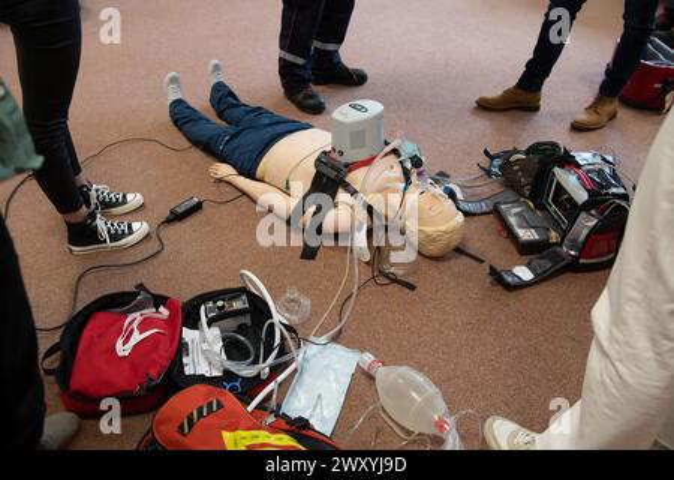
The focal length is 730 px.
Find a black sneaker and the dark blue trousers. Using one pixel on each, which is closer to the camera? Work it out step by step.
Black sneaker: at (104, 234), depth ≈ 231.2 cm
Dark blue trousers: at (237, 131), depth ≈ 271.8 cm
Comparison: 231.2 < 271.8
Closer to the camera: black sneaker
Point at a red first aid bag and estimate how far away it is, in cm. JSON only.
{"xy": [117, 353], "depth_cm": 191.6}
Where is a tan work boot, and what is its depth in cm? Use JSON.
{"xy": [511, 101], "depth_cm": 308.1}
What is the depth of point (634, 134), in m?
2.978
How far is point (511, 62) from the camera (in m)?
3.494
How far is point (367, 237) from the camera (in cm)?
237.3
